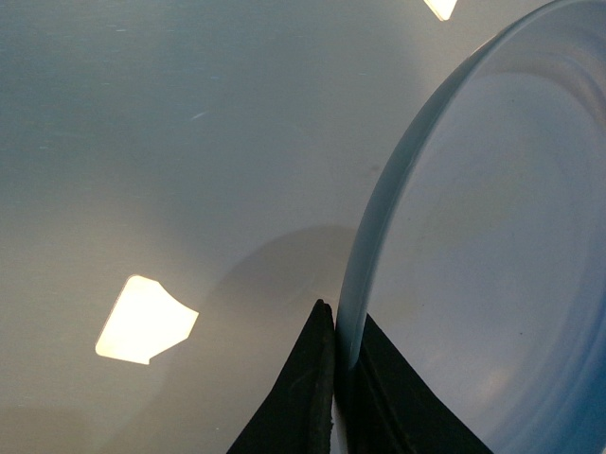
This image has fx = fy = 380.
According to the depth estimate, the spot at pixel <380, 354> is 7.8 centimeters from the camera.
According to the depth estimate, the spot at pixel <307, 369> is 7.4 centimeters from the camera.
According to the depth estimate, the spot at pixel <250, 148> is 21.4 centimeters from the camera.
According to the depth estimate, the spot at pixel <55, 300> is 16.9 centimeters from the camera.
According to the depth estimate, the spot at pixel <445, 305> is 13.4 centimeters from the camera.
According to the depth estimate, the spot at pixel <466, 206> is 13.2 centimeters from the camera.
